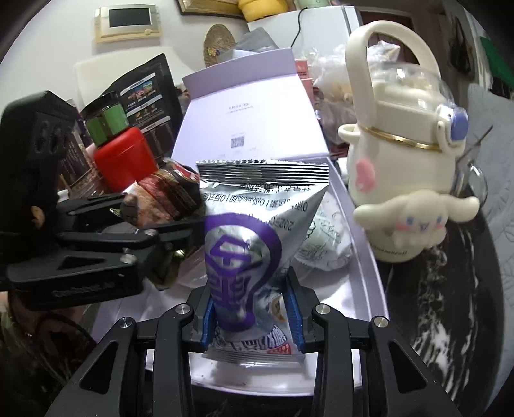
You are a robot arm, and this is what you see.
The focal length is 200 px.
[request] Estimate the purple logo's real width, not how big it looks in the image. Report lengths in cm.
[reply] ~2.9 cm
